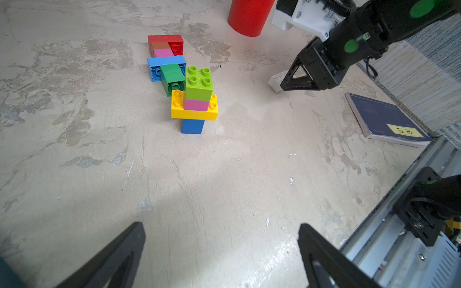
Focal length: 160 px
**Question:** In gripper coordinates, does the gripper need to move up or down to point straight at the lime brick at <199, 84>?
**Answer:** Up.

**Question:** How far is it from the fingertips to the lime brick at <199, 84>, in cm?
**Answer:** 14.4 centimetres.

